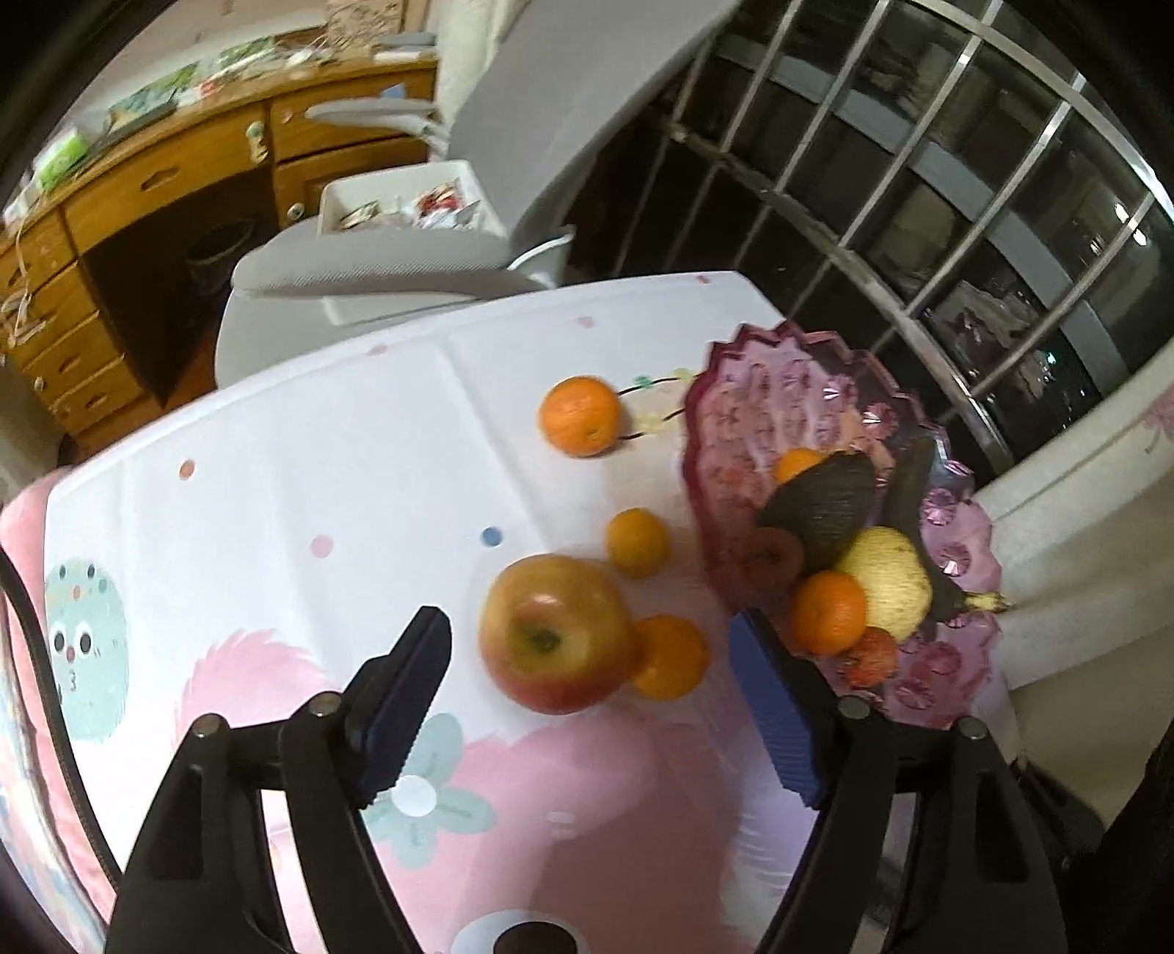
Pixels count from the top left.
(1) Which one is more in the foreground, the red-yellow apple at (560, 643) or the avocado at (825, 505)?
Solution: red-yellow apple
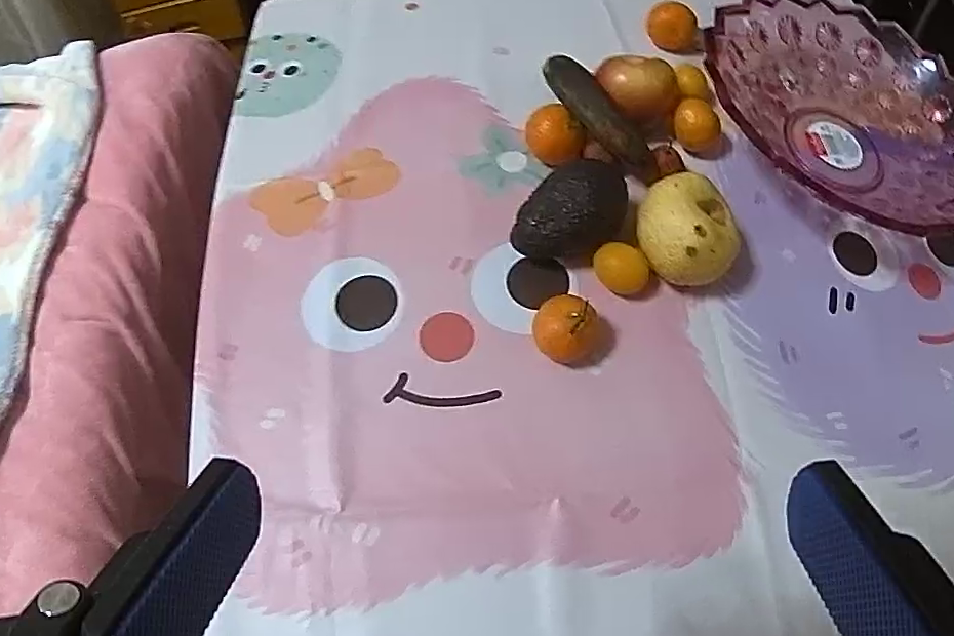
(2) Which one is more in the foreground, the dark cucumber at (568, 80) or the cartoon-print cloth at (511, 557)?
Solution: cartoon-print cloth
